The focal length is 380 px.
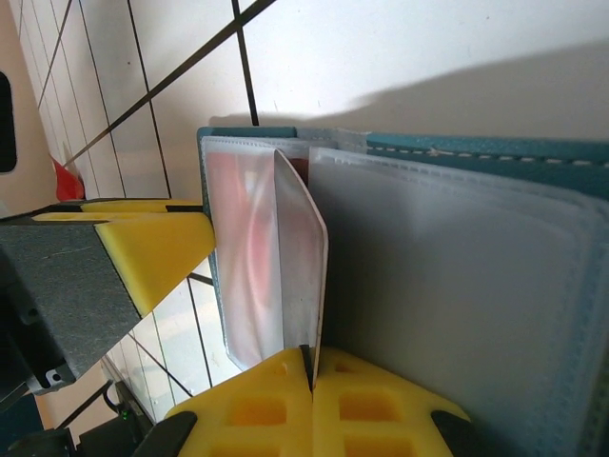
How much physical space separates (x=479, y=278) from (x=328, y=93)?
6.2 cm

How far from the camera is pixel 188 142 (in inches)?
6.93

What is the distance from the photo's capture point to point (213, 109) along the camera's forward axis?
15.0 centimetres

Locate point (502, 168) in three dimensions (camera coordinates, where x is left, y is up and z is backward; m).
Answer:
(-0.033, 0.011, -0.062)

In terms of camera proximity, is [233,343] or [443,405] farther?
[233,343]

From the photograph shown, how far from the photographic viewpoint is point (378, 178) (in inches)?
3.05

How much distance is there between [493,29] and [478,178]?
28mm

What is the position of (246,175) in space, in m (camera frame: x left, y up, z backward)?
(0.018, 0.018, -0.120)

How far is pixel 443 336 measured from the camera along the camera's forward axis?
0.070m

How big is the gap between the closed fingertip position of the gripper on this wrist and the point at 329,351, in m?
0.010

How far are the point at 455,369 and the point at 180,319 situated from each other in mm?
217

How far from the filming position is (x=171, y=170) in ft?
0.659

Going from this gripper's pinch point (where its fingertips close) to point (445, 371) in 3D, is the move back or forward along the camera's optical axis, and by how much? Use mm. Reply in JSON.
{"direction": "back", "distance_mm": 23}

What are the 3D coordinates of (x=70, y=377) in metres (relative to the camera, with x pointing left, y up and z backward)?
(0.087, -0.054, -0.138)

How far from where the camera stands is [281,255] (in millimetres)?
109

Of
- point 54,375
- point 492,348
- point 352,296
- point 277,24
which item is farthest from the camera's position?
point 54,375

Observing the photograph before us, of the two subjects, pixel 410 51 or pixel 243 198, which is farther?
pixel 243 198

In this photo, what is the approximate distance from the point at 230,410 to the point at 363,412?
2.5cm

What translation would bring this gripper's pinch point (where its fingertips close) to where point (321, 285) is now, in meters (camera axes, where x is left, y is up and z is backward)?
(-0.001, 0.024, 0.015)

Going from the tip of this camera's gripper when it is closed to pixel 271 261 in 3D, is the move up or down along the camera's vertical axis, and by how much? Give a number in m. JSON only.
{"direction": "up", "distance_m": 0.025}

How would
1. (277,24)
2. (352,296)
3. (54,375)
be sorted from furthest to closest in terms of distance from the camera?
(54,375)
(277,24)
(352,296)

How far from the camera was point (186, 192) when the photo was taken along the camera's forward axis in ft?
0.631

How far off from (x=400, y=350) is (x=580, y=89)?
0.056m

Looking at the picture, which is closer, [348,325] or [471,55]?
[471,55]

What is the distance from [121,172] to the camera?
28.3 centimetres

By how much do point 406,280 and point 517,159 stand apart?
0.030m

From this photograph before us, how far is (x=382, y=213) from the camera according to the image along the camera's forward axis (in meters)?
0.078
